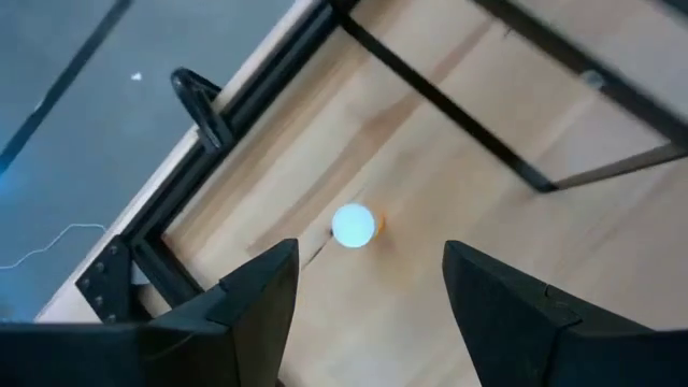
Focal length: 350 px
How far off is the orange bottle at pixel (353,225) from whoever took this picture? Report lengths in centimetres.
It's 20.6 cm away.
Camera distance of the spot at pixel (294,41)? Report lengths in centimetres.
Estimated at 27.1 cm.
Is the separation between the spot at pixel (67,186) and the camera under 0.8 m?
Nope.
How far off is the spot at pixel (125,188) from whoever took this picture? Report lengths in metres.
About 1.333 m.
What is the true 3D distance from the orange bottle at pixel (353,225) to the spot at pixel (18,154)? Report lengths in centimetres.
I get 188.8 cm.
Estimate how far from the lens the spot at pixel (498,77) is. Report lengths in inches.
Close to 9.7 in.
